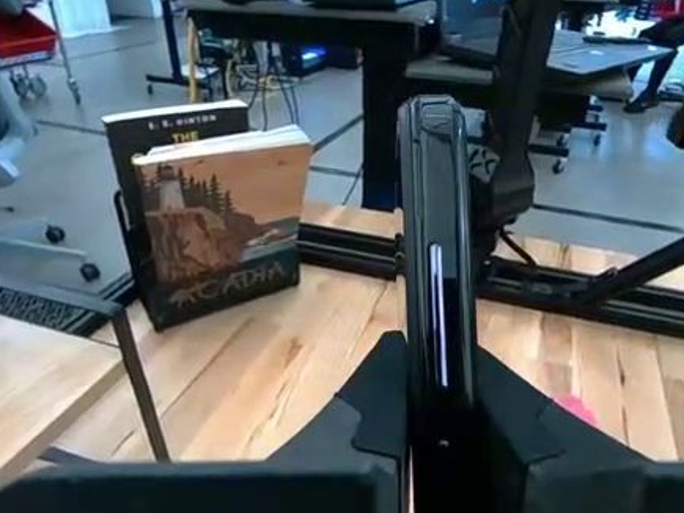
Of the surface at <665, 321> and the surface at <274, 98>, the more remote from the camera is the surface at <274, 98>.
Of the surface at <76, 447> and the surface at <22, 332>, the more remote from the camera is the surface at <76, 447>.
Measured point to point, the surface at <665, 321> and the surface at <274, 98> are 4.23 meters apart.
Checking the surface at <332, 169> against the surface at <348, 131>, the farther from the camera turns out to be the surface at <348, 131>.
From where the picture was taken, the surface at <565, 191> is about 2.97 meters away.
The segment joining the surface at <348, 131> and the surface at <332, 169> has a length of 0.74 meters.
